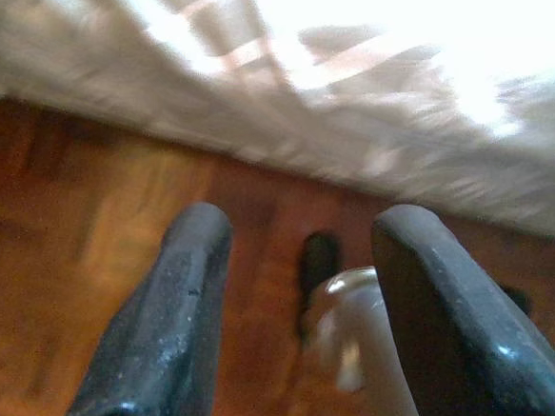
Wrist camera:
Range to the surface at 302,143? Round it. Answer in a sentence.
By my estimate, the surface at 302,143 is 34 centimeters from the camera.
I want to know how far the surface at 435,162 is from the surface at 69,240. Round it. Answer in a sentence.
The distance from the surface at 435,162 to the surface at 69,240 is 66 centimeters.
depth of the surface at 69,240
Round it. Answer in a sentence.
Seen from the camera, the surface at 69,240 lies at a depth of 72 centimeters.
From the viewpoint of this shot, is the surface at 249,72 under 40 centimeters away? Return a boolean.
true
